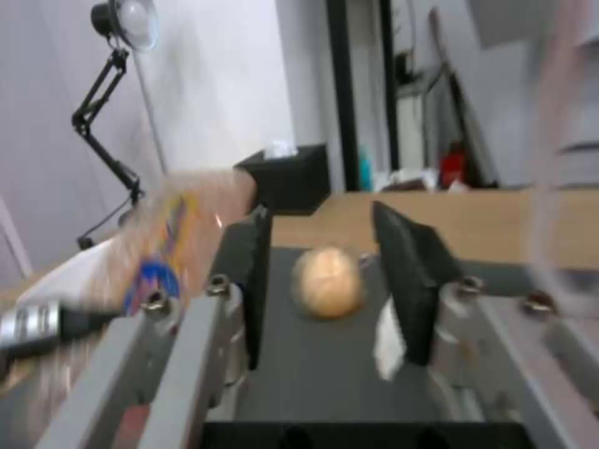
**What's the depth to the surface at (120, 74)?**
~80.7 centimeters

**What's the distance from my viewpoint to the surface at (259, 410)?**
~29.4 centimeters

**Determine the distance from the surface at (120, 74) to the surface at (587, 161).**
~309.2 centimeters

